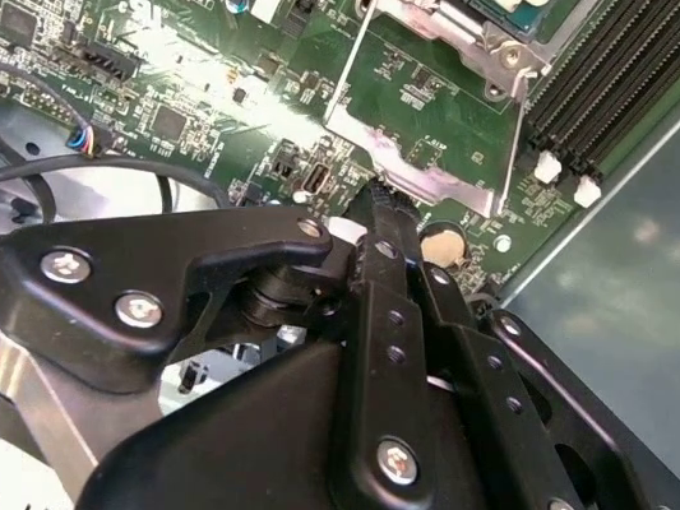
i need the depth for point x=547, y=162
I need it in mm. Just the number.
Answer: 184
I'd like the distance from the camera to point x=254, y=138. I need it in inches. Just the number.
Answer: 7.8
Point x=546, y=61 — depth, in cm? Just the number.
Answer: 17.8
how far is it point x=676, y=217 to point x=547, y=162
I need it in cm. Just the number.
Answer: 4.6
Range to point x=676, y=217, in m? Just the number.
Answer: 0.170
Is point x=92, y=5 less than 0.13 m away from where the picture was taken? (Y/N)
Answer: N
